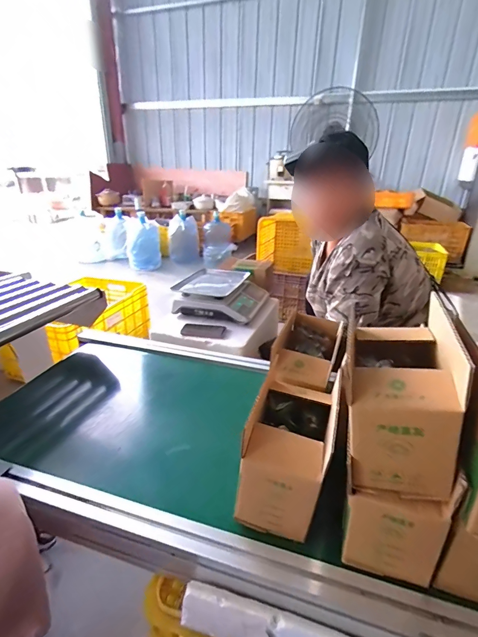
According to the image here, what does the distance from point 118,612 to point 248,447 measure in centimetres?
64.3

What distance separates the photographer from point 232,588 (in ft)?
1.452

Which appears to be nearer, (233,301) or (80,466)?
(80,466)

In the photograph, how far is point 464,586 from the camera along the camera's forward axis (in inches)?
15.36

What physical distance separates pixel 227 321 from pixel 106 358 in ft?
1.576

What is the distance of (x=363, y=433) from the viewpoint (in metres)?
0.361

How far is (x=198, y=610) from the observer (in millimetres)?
424

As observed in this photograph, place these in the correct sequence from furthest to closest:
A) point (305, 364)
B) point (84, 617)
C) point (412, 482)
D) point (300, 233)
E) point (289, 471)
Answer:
1. point (300, 233)
2. point (84, 617)
3. point (305, 364)
4. point (289, 471)
5. point (412, 482)

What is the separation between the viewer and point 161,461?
876 mm

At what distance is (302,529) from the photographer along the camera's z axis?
0.448m

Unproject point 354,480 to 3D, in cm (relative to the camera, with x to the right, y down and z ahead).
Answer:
(13.4, 18.8, 39.1)

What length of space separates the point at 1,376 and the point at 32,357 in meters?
0.147

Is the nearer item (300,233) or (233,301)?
(233,301)

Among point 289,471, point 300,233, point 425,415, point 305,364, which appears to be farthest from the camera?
point 300,233

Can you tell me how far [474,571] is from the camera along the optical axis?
0.380 meters

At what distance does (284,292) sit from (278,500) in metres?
1.656

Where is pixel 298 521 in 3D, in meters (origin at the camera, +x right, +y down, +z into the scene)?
(0.079, 0.269, 0.445)

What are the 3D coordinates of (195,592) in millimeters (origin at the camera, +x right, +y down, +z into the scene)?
(-55, 350, 429)

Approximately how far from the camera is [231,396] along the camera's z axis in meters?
0.877

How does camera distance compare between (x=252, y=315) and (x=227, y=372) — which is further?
(x=252, y=315)

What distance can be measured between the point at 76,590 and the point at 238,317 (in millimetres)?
901

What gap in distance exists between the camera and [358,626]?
0.391m

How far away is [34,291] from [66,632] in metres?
0.797
